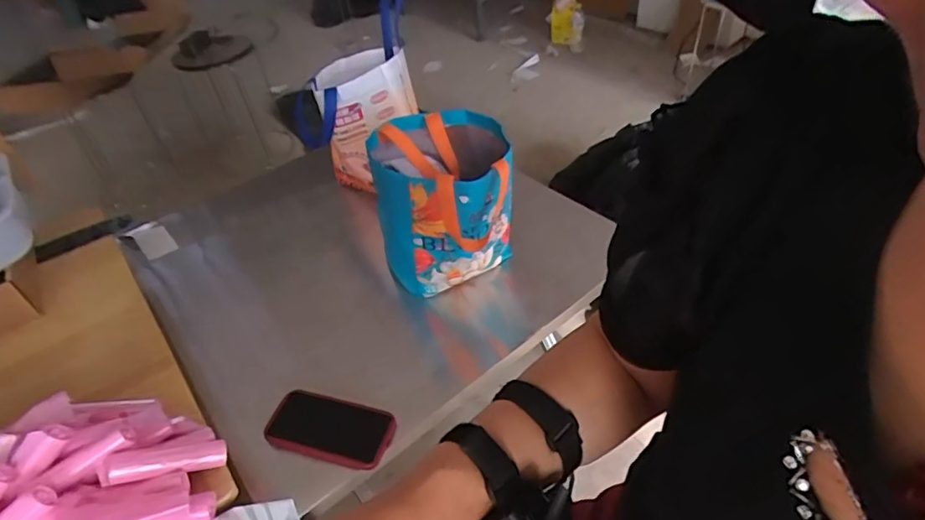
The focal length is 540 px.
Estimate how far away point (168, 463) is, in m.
0.62
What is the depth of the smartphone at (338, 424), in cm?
74.0
